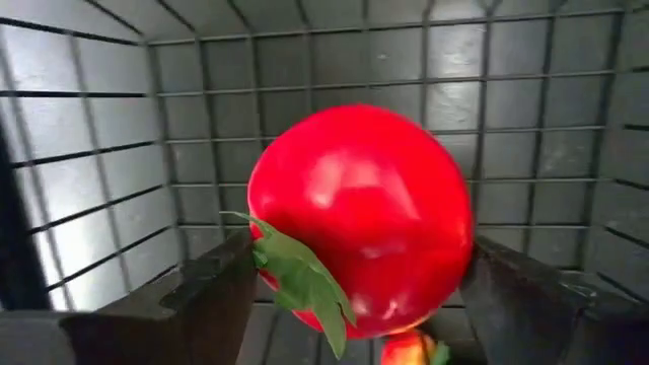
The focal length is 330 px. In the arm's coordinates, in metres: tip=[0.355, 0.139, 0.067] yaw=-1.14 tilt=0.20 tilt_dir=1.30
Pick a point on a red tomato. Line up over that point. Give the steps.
Red tomato: at (360, 218)
Where the gripper would land: (357, 242)
Error right in the picture ≈ 0.003 m
Error up in the picture ≈ 0.018 m
Picture right, in the arm's axes = (cos(yaw), sin(yaw)) = (cos(-1.14), sin(-1.14)) = (0.418, -0.909)
Picture up, in the arm's axes = (-sin(yaw), cos(yaw)) = (0.909, 0.418)
Move = error right × picture right + error up × picture up = 0.003 × (0.418, -0.909) + 0.018 × (0.909, 0.418) = (0.018, 0.005) m
New position = tip + move = (0.355, 0.139) + (0.018, 0.005) = (0.373, 0.144) m
Distance to move = √(0.018² + 0.005²) = 0.019 m
Lined up before the move (within 0.02 m)? 0.019 < 0.02, so yes
